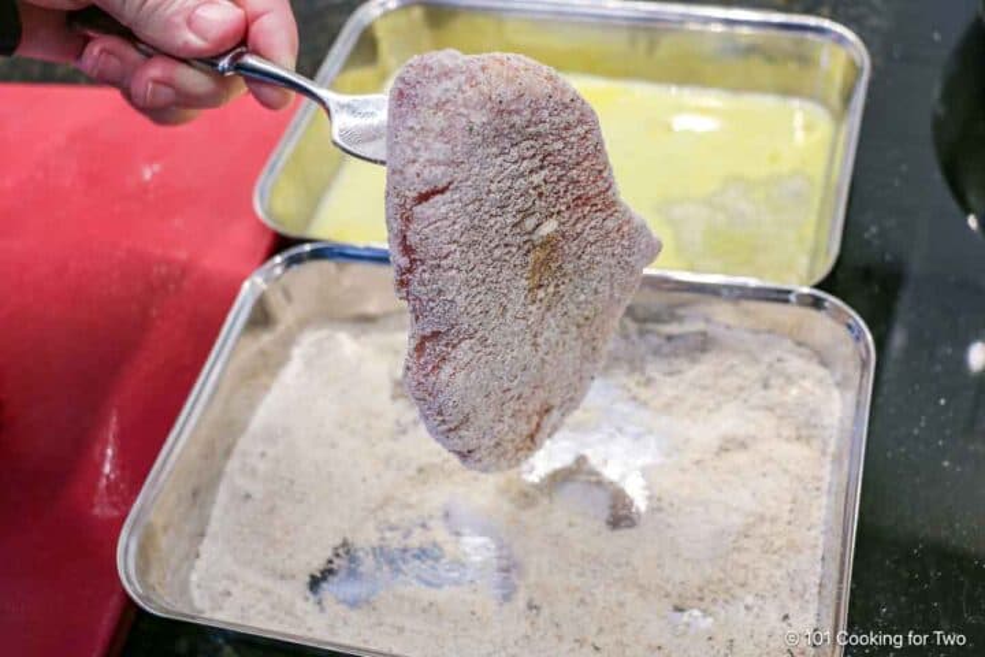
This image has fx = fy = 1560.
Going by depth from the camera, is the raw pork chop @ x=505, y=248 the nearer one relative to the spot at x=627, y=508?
yes
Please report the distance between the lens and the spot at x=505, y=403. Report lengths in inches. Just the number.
20.7
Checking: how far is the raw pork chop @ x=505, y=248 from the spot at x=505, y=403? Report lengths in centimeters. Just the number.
6.1
